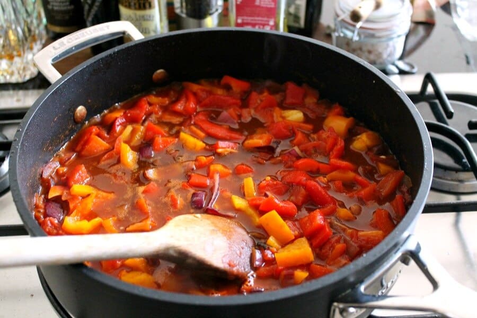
The depth of the yellow bell pepper piece at (294, 254) is 54.0 cm.
From the viewpoint of this photo, the pan rim is 44.2 cm away.
The red bell pepper slice at (215, 128) appears at a camera distance of 65.8 cm.
The Euclidean distance from the red bell pepper slice at (215, 128) to the yellow bell pepper piece at (294, 254) measures 16.1 cm.
From where the picture was taken, the pan side handle at (81, 44) is about 62.6 cm away.
The depth of point (61, 208) is 58.6 cm.
